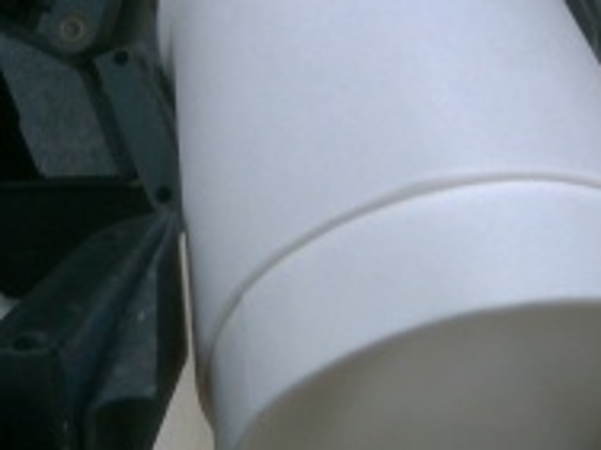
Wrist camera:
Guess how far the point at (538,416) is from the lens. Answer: Depth: 7.5 centimetres.
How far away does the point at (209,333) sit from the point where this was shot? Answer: That's 7.3 centimetres.
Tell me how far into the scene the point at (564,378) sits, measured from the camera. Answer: Close to 7.0 centimetres.
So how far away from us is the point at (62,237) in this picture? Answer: I'd estimate 44.4 centimetres.
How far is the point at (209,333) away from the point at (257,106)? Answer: 3.4 centimetres or so.
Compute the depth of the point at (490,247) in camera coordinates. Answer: I'd estimate 5.9 centimetres.
